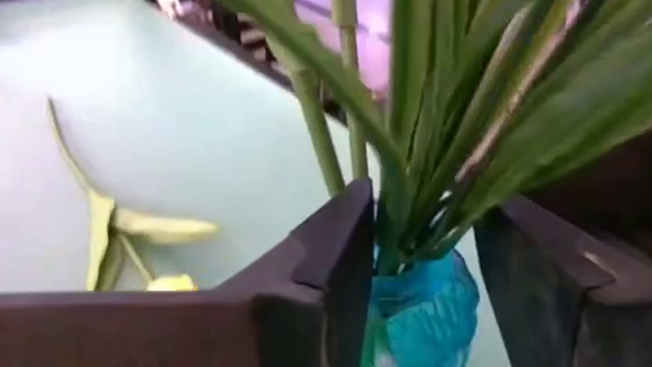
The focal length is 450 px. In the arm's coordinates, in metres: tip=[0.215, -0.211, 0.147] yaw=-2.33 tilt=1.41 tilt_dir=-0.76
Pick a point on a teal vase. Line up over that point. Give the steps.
Teal vase: at (421, 312)
Where the gripper would land: (422, 200)
Error right in the image ≈ 0.000 m
Error up in the image ≈ -0.015 m
Image right, in the arm's axes = (cos(yaw), sin(yaw)) = (cos(-2.33), sin(-2.33)) = (-0.688, -0.725)
Image up, in the arm's axes = (-sin(yaw), cos(yaw)) = (0.725, -0.688)
Move = error right × image right + error up × image up = 0.000 × (-0.688, -0.725) + (-0.015) × (0.725, -0.688) = (-0.011, 0.010) m
Target = tip + move = (0.215, -0.211) + (-0.011, 0.010) = (0.204, -0.201) m
Distance to move = √((-0.011)² + 0.010²) = 0.015 m
Lined up to begin with (within 0.02 m)? 0.015 < 0.02, so yes
